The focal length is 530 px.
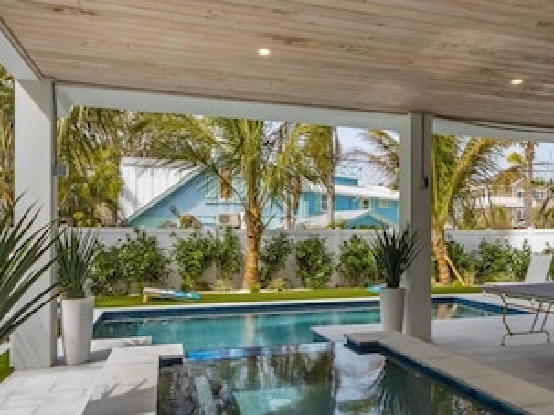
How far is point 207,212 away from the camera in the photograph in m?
19.6

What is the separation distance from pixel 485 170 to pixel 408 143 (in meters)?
5.69

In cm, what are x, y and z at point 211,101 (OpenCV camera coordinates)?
(-76, -121, 646)

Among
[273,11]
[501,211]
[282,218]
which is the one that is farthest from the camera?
[501,211]

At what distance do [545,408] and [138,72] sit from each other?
4695 mm

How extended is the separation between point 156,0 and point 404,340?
380 centimetres

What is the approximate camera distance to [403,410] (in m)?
3.81

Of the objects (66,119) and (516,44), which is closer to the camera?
(516,44)

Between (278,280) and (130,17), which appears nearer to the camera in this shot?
(130,17)

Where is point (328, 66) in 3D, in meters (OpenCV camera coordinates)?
(0.51, -1.33, 5.26)

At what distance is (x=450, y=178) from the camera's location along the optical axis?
1176 cm

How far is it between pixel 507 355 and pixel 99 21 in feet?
17.1

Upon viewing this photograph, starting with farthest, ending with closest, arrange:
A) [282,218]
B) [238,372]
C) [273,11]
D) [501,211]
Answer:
[501,211]
[282,218]
[238,372]
[273,11]

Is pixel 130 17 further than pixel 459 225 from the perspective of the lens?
No

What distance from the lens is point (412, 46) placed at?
4.72 m

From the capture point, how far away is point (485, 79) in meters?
5.59

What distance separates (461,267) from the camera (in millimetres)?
13368

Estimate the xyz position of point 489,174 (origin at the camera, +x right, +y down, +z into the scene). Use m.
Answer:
(5.05, -0.74, 12.40)

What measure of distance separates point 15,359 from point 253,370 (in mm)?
2425

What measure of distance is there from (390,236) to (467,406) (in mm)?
3425

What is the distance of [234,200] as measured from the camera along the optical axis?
42.0 ft

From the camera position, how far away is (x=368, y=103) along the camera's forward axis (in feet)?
21.7

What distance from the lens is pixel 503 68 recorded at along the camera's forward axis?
5.24 meters
